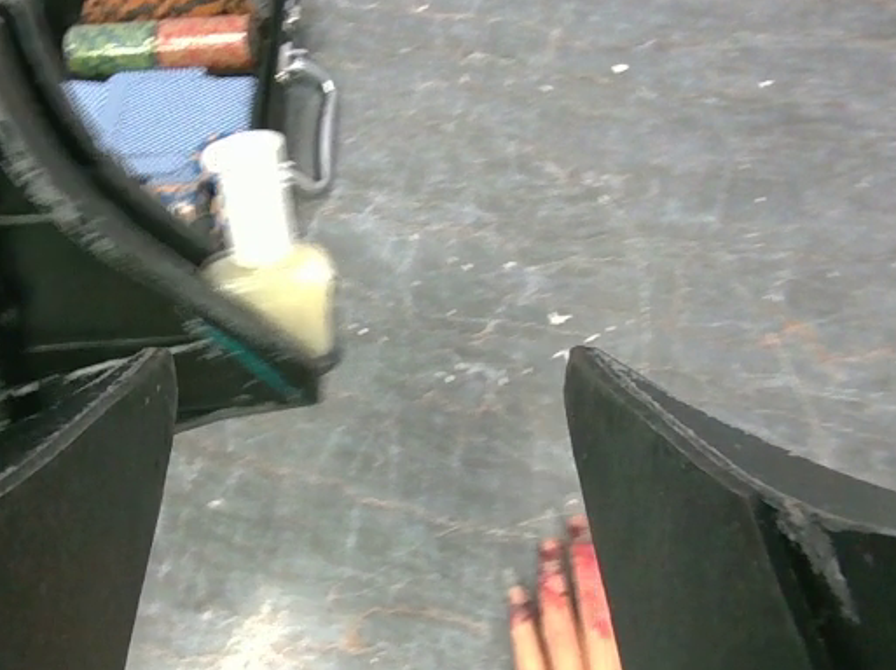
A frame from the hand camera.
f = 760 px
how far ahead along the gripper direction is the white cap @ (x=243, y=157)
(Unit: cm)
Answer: About 5.3 centimetres
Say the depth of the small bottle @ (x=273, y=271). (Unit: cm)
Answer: About 19.3 centimetres
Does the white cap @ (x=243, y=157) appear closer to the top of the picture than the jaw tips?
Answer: Yes
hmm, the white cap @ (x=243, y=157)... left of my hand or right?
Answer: Left
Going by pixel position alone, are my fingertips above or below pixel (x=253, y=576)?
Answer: Above
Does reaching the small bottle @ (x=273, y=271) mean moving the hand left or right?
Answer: Left
